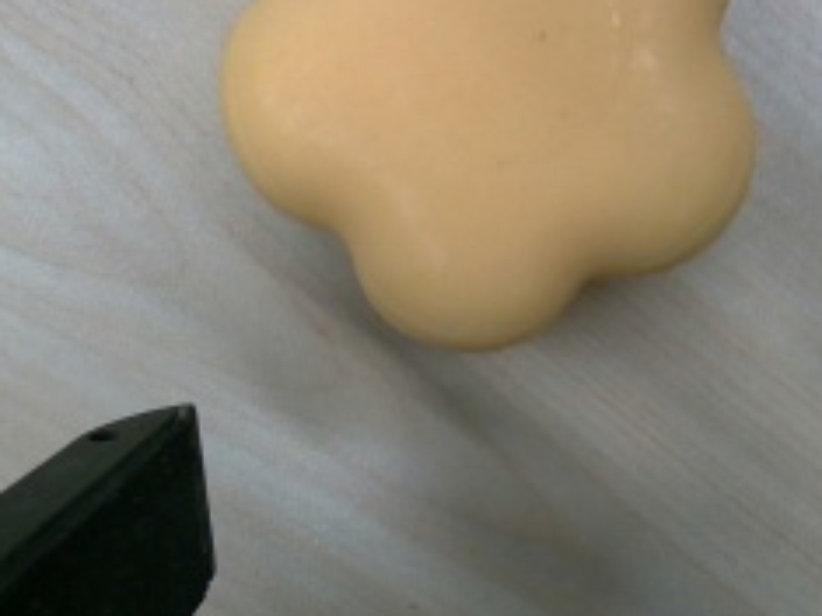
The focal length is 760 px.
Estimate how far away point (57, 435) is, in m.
0.131
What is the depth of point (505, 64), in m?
0.084
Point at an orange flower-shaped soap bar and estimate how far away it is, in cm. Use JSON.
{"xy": [487, 113], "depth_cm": 8.5}
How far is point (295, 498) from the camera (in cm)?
13.4
